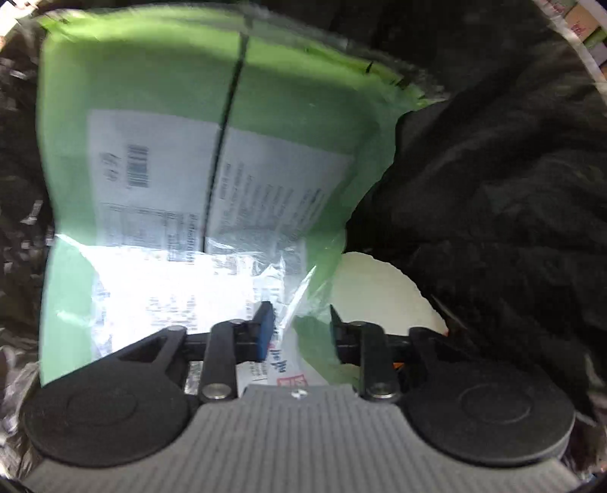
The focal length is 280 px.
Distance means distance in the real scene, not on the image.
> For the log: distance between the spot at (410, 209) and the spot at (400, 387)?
10 centimeters
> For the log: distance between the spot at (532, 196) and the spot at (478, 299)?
5 centimeters
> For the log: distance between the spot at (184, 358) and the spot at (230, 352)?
2 centimeters
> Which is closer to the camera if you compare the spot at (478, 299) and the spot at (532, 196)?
the spot at (532, 196)
